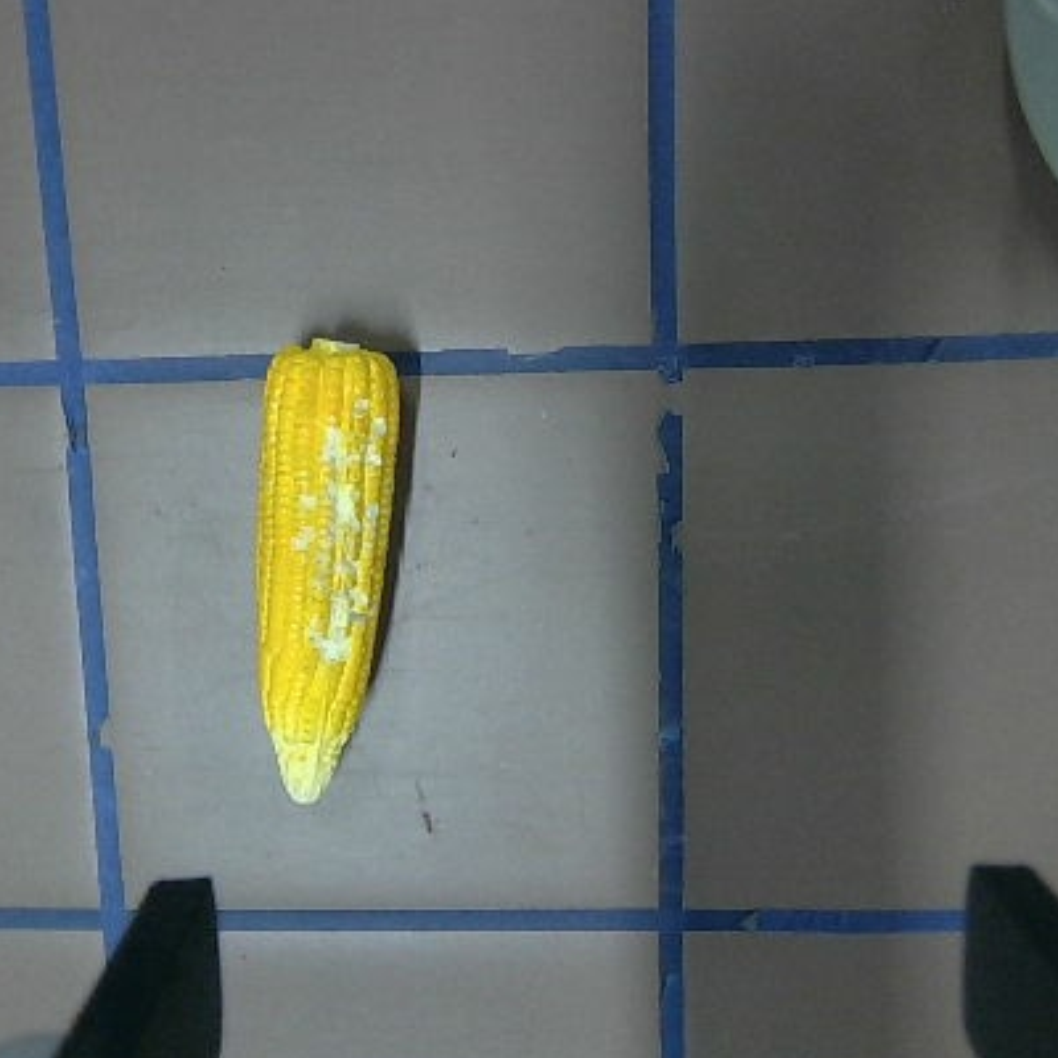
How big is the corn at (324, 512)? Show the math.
True span ~ 17.6 cm
Endpoints: (305, 803), (336, 341)
Span in pixels = sqrt((336 - 305)**2 + (803 - 341)**2) = 463 px
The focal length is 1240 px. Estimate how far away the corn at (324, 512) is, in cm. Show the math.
Depth = focal length * true span / span in pixels = 1240 * 17.6 / 463 = 47.1 cm
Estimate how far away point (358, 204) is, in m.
0.47
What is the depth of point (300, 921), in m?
0.52
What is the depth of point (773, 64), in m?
0.46
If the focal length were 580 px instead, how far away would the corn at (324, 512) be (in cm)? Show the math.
Depth = focal length * true span / span in pixels = 580 * 17.6 / 463 = 22.0 cm
